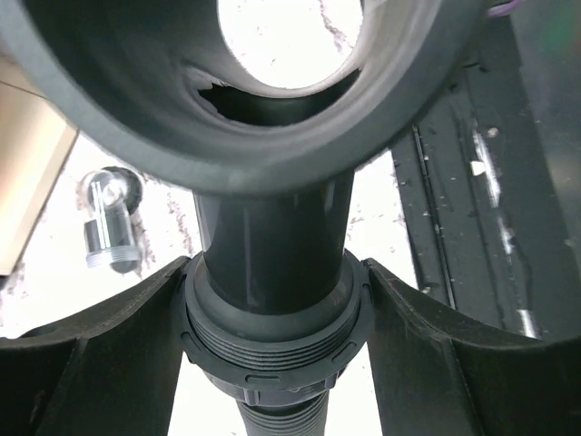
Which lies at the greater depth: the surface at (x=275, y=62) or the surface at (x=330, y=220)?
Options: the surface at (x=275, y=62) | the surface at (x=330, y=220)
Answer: the surface at (x=275, y=62)
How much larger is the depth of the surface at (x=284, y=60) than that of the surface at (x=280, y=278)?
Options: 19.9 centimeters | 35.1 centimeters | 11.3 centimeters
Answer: 35.1 centimeters
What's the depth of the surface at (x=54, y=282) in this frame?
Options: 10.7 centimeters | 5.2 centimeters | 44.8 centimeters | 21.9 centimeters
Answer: 44.8 centimeters
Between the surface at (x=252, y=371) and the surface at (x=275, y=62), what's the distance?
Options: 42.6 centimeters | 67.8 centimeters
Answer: 42.6 centimeters
